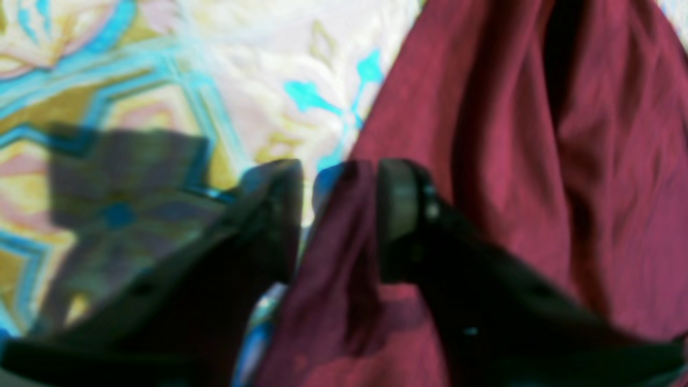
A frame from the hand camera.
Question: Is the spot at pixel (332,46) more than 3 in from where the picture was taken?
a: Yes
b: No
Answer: a

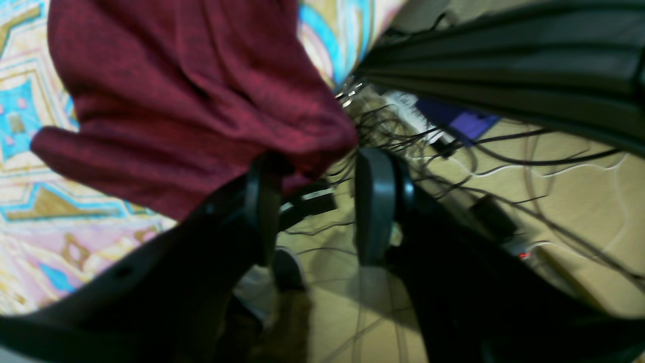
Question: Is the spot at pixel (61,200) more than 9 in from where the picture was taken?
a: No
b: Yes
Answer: a

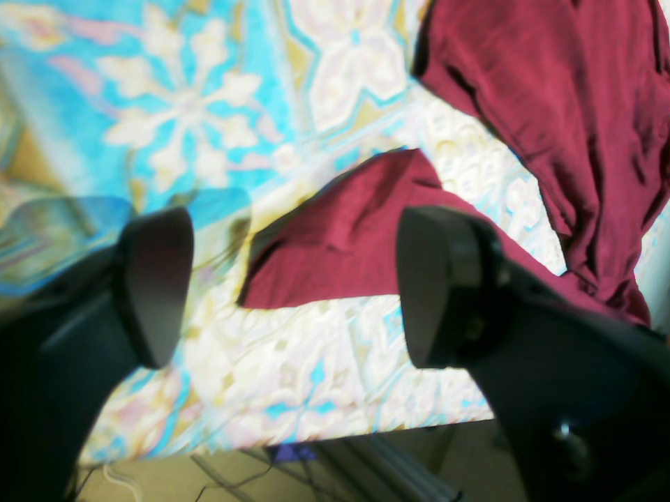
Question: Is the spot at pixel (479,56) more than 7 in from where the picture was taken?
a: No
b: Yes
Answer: b

